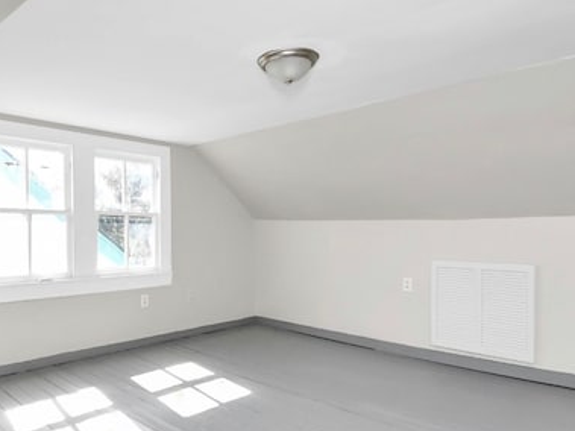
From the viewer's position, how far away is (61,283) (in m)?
3.71

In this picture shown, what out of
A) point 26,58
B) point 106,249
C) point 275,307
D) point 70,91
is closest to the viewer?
point 26,58

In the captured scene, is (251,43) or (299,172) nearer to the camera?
(251,43)

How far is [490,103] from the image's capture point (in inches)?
127

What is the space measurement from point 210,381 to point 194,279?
1.67 meters

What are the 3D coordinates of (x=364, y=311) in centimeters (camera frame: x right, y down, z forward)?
(77, 100, 486)

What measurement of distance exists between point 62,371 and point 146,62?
2.59 meters

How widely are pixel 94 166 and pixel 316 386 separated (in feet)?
8.95

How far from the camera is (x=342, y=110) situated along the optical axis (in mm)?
3691

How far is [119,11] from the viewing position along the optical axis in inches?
75.7

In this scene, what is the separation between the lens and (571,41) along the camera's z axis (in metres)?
2.58

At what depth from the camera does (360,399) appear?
3329 mm

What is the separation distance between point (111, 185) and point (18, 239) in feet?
3.43

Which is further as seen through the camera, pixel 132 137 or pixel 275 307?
pixel 275 307

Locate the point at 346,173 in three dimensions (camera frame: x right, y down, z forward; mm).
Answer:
(514, -375, 4404)

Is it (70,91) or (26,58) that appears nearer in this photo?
(26,58)

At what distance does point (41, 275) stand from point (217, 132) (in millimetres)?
2060

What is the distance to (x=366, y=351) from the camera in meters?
4.67

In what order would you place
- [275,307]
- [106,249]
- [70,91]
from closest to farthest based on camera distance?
[70,91] → [106,249] → [275,307]

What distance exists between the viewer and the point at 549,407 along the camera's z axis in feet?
11.0

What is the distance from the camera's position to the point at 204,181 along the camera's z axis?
5.17 meters

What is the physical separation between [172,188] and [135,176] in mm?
414

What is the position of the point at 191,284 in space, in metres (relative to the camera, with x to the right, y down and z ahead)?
(-1.07, 0.77, 4.97)
